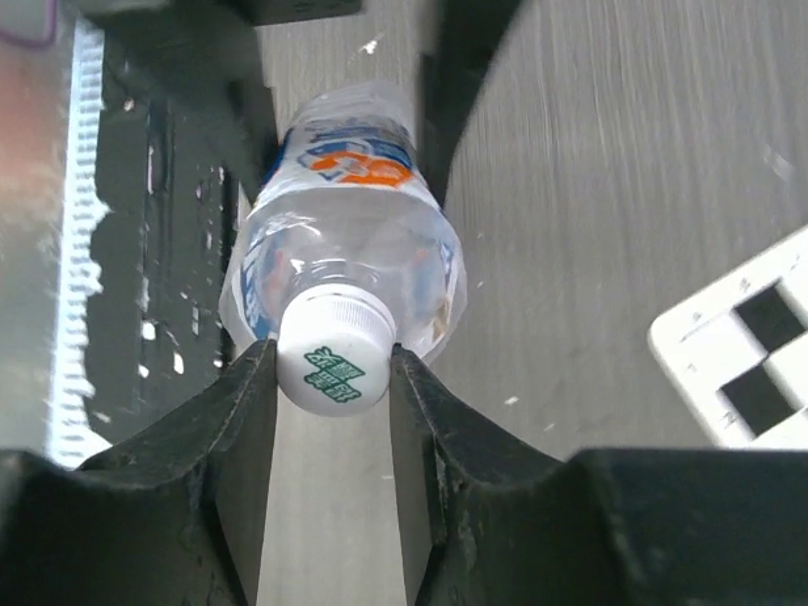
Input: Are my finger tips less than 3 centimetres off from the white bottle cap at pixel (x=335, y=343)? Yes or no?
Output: Yes
